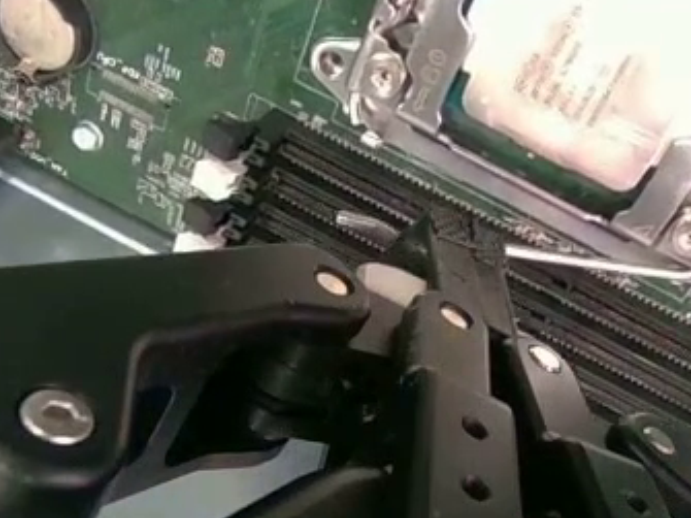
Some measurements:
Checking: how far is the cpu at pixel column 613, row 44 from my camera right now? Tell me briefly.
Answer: It's 145 mm away.
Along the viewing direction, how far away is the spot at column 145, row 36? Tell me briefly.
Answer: 188 mm, roughly.
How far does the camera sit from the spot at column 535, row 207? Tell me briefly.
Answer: Estimated at 173 mm.
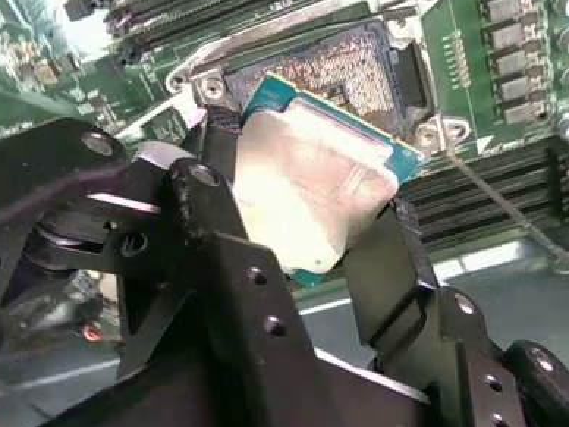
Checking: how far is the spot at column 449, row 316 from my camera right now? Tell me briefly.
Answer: It's 114 mm away.
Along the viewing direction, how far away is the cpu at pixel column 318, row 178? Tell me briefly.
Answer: 142 mm, roughly.
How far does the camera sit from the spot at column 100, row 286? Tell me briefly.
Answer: Estimated at 262 mm.
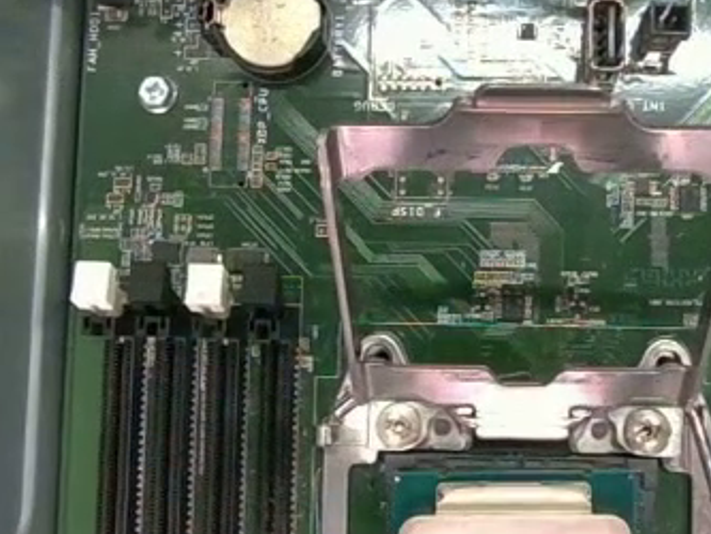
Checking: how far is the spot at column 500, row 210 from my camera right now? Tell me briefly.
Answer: It's 164 mm away.
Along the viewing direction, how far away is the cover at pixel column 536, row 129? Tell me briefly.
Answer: 162 mm, roughly.
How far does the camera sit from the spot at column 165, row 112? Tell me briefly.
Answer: Estimated at 176 mm.
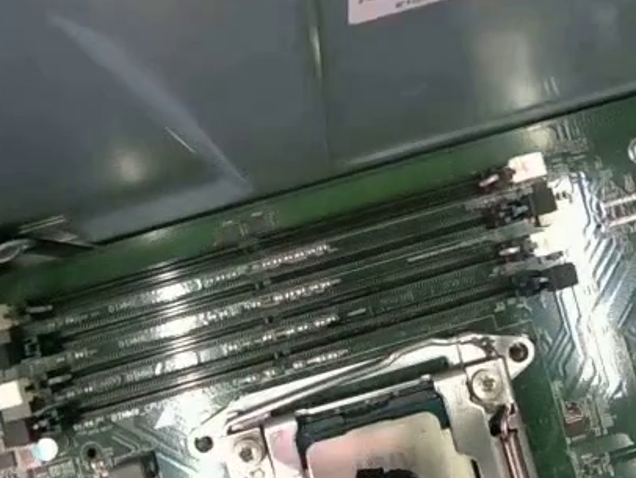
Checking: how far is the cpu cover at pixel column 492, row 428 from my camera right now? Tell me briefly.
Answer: It's 170 mm away.
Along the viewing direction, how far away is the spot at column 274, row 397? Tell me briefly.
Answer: 175 mm, roughly.
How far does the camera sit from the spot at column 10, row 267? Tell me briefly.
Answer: Estimated at 179 mm.
